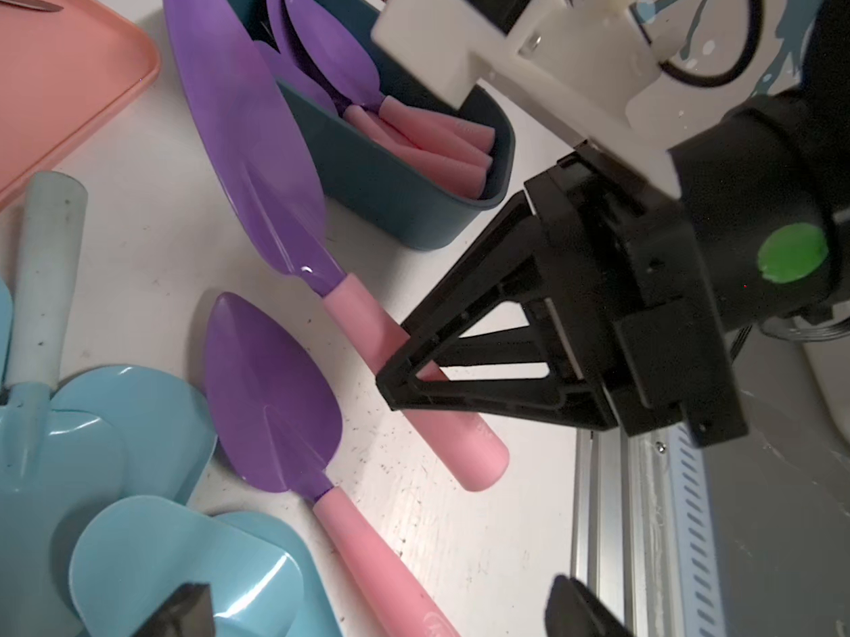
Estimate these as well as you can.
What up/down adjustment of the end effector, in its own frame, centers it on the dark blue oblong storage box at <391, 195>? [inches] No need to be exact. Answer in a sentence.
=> The up/down offset of the dark blue oblong storage box at <391, 195> from the tool axis, in the end effector's frame, is 1 inch up.
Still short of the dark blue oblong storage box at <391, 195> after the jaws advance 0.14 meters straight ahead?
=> yes
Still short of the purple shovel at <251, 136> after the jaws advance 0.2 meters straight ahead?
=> no
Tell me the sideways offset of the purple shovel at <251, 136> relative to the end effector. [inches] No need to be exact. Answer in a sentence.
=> Measured left/right from the fingertips, the purple shovel at <251, 136> sits 2 inches left.
